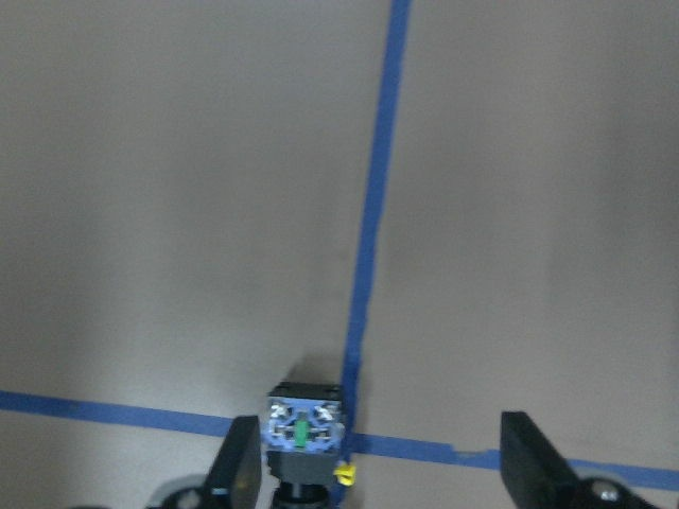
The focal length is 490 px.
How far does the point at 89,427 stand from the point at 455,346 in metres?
0.187

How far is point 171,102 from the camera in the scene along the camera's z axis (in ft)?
0.805

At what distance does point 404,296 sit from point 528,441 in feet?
0.377

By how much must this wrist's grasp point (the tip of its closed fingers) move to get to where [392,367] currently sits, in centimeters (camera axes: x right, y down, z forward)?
(1.3, -0.4, 7.9)

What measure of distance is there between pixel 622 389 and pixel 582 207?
0.088 meters

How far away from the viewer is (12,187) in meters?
0.250

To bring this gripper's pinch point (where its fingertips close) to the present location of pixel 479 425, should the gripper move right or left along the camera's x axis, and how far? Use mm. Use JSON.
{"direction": "right", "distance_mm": 54}

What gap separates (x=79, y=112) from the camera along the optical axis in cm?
24.8

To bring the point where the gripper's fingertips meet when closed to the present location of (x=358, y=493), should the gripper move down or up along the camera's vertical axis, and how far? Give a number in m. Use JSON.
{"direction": "down", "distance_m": 0.058}

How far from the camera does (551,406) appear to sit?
0.769 feet

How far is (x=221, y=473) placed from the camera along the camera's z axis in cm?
11.7

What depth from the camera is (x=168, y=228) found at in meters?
0.246

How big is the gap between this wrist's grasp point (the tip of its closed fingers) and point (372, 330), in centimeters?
8.2

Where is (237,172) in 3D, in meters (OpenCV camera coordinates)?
(-0.051, -0.042, 0.243)

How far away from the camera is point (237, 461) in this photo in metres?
0.123

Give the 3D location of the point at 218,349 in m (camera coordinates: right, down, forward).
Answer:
(-0.061, 0.046, 0.244)

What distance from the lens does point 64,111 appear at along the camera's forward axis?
0.815 ft

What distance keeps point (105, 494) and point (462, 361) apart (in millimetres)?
191

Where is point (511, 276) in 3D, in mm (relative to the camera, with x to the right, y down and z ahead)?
(82, 10, 236)

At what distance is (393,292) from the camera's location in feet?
0.784

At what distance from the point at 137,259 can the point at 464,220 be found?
16.2 centimetres

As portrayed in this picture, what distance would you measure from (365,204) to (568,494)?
158mm
